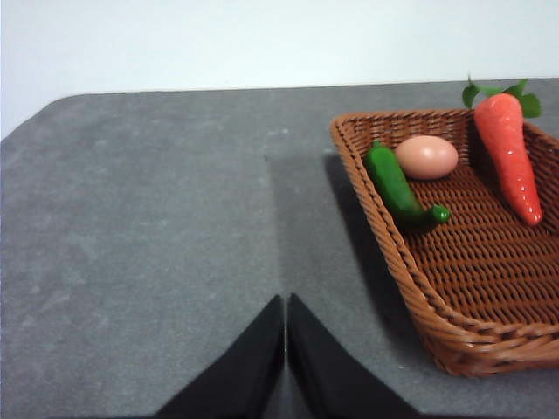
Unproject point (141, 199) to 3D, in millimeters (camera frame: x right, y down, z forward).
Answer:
(-145, -11, 400)

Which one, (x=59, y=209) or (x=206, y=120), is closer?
(x=59, y=209)

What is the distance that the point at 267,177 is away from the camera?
43.5cm

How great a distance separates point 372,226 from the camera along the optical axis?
25.4 cm

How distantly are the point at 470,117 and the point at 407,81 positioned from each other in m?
0.35

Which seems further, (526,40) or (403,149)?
(526,40)

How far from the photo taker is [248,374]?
78 millimetres

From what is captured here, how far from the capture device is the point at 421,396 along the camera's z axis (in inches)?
8.77

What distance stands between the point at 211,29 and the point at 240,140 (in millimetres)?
259

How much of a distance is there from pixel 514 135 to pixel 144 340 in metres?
0.35

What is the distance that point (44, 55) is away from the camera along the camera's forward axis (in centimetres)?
65.0

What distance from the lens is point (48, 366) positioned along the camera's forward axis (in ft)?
0.79

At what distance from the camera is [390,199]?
0.33 meters

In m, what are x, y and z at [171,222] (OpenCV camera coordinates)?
(-0.106, 0.011, 0.367)

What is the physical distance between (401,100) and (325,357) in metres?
0.62

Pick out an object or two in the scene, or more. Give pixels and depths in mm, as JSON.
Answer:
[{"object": "carrot", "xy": [511, 154], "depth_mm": 358}, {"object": "egg", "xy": [425, 157], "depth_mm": 379}, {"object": "basket", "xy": [420, 288], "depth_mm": 204}, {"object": "bare gray table", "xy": [157, 226], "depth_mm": 361}, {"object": "green pepper", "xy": [398, 184], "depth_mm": 342}]

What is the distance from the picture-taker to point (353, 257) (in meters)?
0.32

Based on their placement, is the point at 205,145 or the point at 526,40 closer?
the point at 205,145
